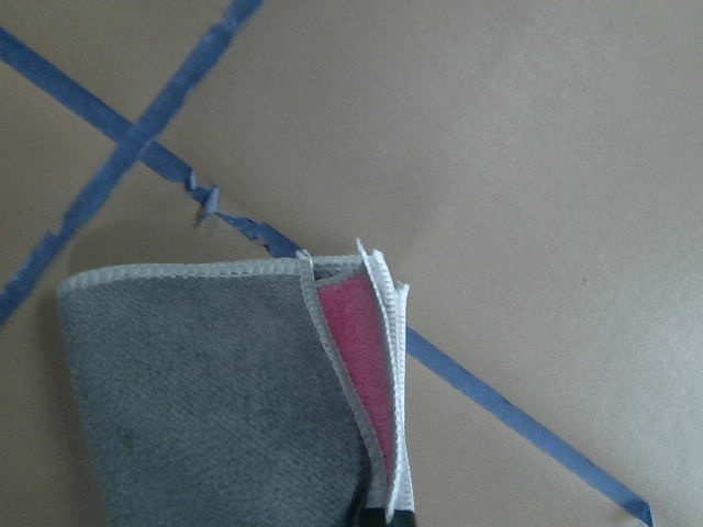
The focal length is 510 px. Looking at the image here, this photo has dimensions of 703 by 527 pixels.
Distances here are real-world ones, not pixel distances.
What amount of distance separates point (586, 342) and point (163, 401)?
20.2cm

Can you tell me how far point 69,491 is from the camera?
206 millimetres

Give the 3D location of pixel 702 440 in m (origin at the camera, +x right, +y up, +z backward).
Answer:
(0.194, -0.096, -0.281)

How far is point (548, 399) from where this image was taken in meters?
0.257

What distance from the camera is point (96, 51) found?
0.658 ft

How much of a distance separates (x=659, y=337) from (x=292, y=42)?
236 millimetres

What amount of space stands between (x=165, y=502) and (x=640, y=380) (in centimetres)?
23.8

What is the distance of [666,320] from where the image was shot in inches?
10.64

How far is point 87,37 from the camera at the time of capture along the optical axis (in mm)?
199

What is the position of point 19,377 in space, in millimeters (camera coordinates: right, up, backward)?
(-130, -43, -199)

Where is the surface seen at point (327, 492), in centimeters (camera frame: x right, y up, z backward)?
(-0.9, -8.2, -18.5)

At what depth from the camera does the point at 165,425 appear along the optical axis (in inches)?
7.88

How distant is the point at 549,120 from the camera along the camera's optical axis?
9.76 inches

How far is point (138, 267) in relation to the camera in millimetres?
204

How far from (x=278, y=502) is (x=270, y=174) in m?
0.131

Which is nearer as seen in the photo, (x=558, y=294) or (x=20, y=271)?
(x=20, y=271)

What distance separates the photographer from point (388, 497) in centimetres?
16.9

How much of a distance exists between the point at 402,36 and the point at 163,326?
0.162 m

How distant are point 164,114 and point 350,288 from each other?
4.10 inches

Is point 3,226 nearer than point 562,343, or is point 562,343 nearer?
point 3,226

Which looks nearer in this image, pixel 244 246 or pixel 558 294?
pixel 244 246
